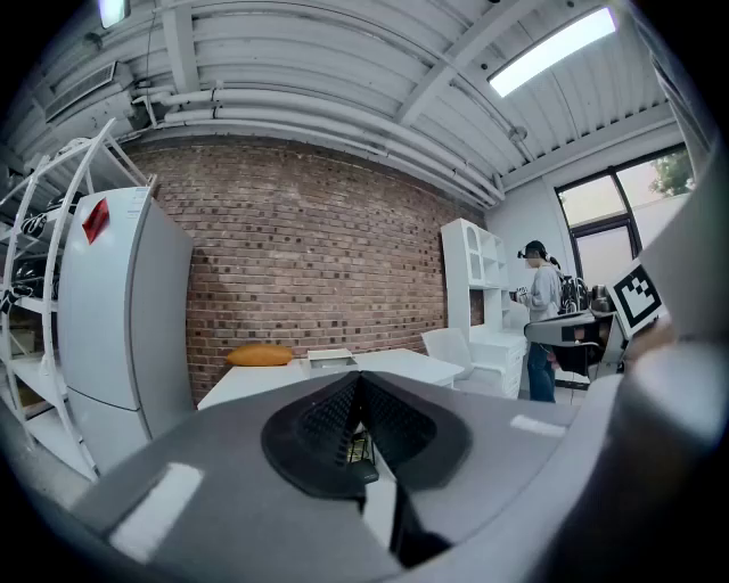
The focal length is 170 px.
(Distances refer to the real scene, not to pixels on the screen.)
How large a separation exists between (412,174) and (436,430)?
2.298 metres

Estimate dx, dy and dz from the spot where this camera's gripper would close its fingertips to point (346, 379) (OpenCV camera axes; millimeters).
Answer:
(-17, 1, -13)

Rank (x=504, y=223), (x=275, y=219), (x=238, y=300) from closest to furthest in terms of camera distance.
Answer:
(x=238, y=300), (x=275, y=219), (x=504, y=223)

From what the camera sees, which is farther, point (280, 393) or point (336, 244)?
point (336, 244)

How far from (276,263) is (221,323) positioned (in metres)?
0.534

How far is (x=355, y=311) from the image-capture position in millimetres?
1292

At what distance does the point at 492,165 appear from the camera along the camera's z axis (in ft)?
6.064

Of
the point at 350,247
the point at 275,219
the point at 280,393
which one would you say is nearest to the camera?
the point at 280,393

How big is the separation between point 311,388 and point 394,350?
4.472 ft

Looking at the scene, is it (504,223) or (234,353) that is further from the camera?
(504,223)

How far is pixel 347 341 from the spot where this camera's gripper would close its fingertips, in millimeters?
1183

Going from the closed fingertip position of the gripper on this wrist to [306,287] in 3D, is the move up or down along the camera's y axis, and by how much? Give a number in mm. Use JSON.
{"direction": "up", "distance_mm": 66}

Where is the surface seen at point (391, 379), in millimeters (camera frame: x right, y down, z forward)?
(18, 54, 95)

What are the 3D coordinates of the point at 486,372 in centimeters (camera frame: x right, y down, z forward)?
(104.8, 69.9, 116.2)

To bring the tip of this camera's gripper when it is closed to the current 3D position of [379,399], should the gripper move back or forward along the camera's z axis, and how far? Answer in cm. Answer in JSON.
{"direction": "back", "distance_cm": 2.4}

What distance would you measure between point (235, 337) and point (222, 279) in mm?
382

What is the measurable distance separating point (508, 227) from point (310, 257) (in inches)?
113.26

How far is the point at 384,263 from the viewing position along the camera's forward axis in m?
1.448

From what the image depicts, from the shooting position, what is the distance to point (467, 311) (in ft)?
4.637

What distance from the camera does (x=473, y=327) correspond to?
1739 millimetres

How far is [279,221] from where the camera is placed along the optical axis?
112.2 centimetres

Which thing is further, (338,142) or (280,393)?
(338,142)

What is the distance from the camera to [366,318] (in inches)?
52.08

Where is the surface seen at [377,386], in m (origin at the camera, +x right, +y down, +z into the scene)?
(0.009, 0.054, 0.088)

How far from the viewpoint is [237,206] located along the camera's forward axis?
1.001m

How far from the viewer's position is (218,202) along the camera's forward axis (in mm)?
941

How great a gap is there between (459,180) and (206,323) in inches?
110.72
